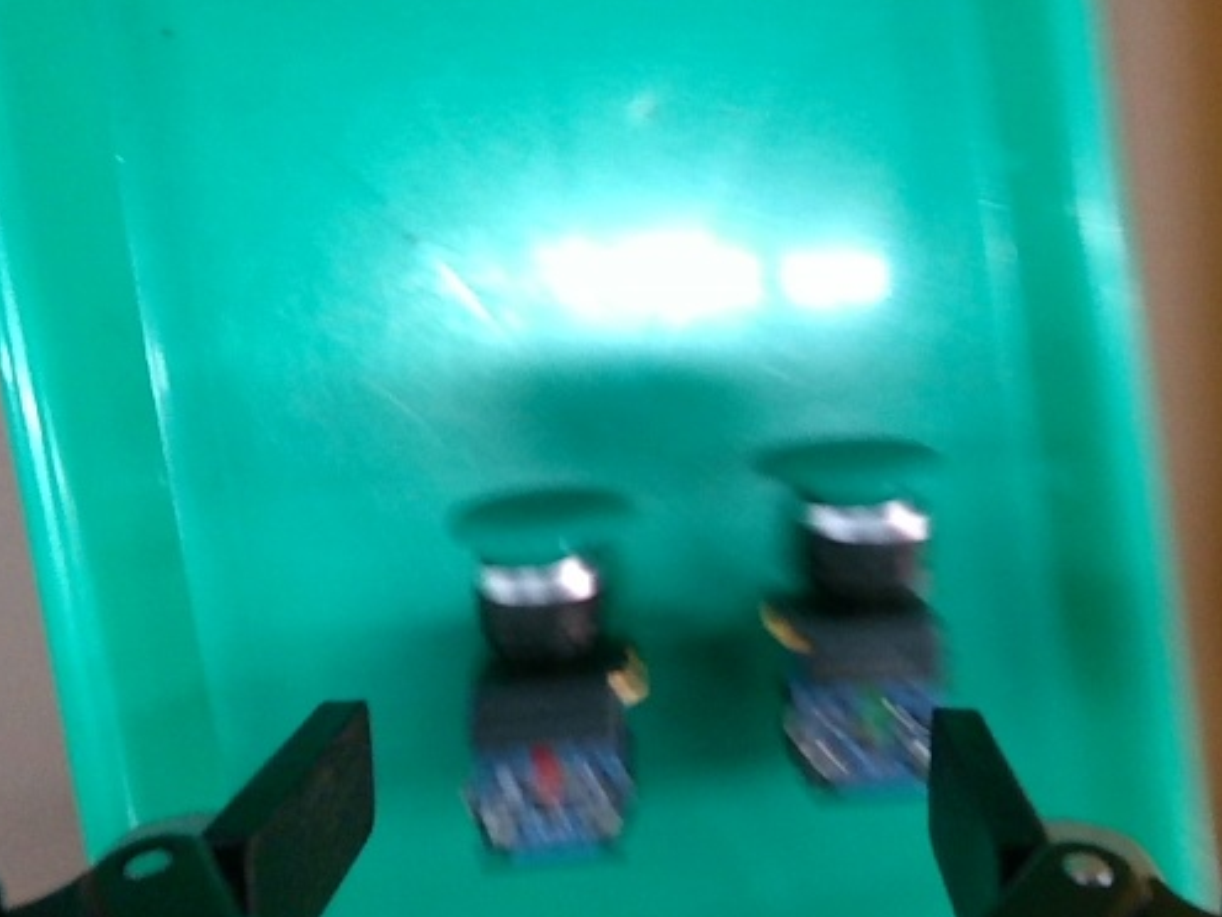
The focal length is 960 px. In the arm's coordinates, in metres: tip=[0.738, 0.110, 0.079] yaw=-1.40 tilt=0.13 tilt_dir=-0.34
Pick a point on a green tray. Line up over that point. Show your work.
Green tray: pixel (439, 149)
Spot straight below the gripper: (657, 620)
Error right in the image ≈ -0.053 m
Error up in the image ≈ 0.120 m
Image right, in the arm's axes = (cos(yaw), sin(yaw)) = (cos(-1.40), sin(-1.40)) = (0.170, -0.985)
Image up, in the arm's axes = (-sin(yaw), cos(yaw)) = (0.985, 0.170)
Move = error right × image right + error up × image up = -0.053 × (0.170, -0.985) + 0.120 × (0.985, 0.170) = (0.109, 0.073) m
Target = tip + move = (0.738, 0.110) + (0.109, 0.073) = (0.847, 0.183) m
Length of the move = √(0.109² + 0.073²) = 0.131 m
Lined up before the move (within 0.02 m)? 0.131 ≥ 0.02, so no
